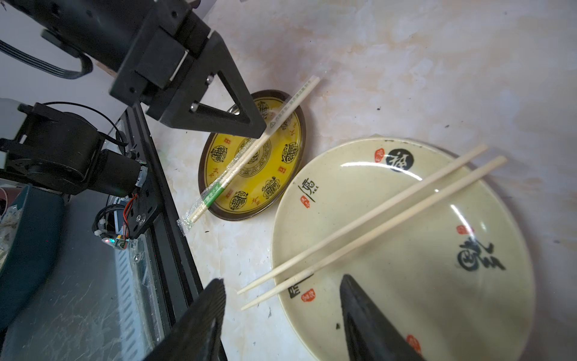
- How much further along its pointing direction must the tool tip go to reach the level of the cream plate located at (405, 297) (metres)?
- 0.021 m
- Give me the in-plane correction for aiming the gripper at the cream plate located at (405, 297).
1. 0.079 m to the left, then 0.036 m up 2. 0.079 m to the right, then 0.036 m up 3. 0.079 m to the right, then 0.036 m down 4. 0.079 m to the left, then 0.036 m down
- 3.
